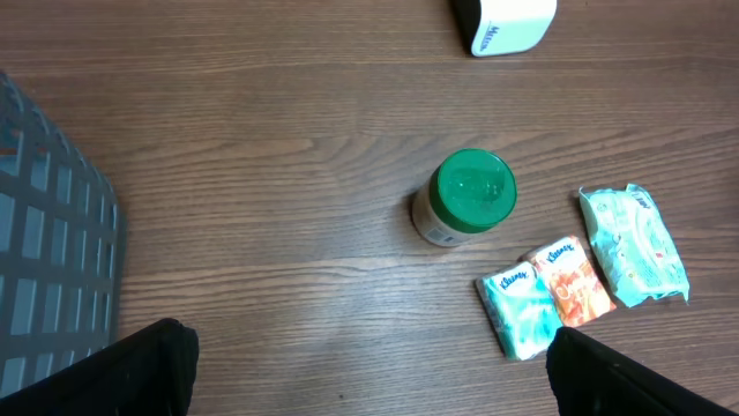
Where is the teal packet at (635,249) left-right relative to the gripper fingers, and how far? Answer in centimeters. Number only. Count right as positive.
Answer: 25.6
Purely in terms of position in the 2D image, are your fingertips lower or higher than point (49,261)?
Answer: lower
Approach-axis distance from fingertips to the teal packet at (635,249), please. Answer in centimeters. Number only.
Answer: 23.5
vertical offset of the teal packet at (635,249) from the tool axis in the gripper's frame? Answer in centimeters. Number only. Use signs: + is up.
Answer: -12.0
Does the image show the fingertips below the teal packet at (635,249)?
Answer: yes
